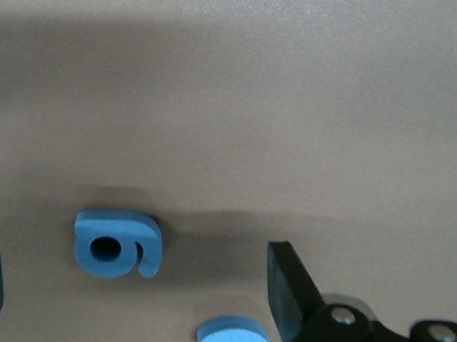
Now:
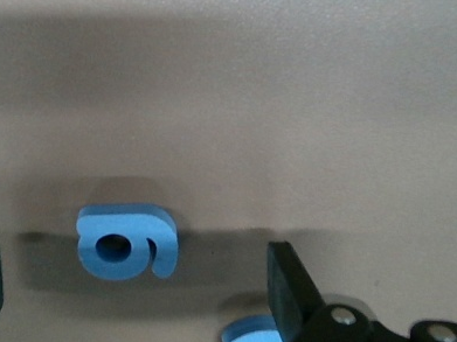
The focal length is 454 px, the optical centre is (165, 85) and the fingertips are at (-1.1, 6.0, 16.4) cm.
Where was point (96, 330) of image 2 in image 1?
[85, 322]
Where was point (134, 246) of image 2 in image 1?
[123, 248]
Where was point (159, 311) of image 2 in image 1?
[143, 306]
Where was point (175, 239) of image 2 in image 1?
[160, 244]
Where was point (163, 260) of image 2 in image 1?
[148, 262]
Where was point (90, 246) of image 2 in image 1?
[85, 247]
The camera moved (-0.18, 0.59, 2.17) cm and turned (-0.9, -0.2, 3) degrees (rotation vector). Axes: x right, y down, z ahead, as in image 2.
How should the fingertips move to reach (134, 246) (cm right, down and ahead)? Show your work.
In image 1: (123, 248)
Lens distortion: small
With the camera's turn undone = (123, 248) rotated by (0.9, 0.2, -3) degrees = (133, 242)
Shift in y = 242 - 246 = -4 px, too small to triangulate
Estimated depth: about 14.5 cm
Right of the camera = (x - centre x) * depth / focal length = (134 - 165) * 14.5 / 454 = -1.0 cm
Down from the camera = (y - centre y) * depth / focal length = (246 - 85) * 14.5 / 454 = 5.1 cm
Offset = (right, down, depth) - fingertips = (-1.0, 5.1, 14.5) - (-1.1, 6.0, 16.4) = (0.1, -0.9, -1.9) cm
Between the fingers? maybe
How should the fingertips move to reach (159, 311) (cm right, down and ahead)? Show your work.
In image 1: (143, 306)
Lens distortion: small
With the camera's turn undone = (143, 306) rotated by (0.9, 0.2, -3) degrees = (156, 298)
Shift in y = 298 - 311 = -13 px
Pixels from centre = 298 - 85 = 213 px
Depth = (focal length * move down - pixels from centre * move ahead) / shift = (454 * 0.59 - 213 * 2.17) / (-13) = (267.86 - 462.21) / (-13) = -194.35 / (-13) = 14.9 cm
Right of the camera = (x - centre x) * depth / focal length = (159 - 165) * 14.9 / 454 = -0.2 cm
Down from the camera = (y - centre y) * depth / focal length = (311 - 85) * 14.9 / 454 = 7.4 cm
Offset = (right, down, depth) - fingertips = (-0.2, 7.4, 14.9) - (-1.1, 6.0, 16.4) = (0.9, 1.4, -1.5) cm
Between the fingers? maybe
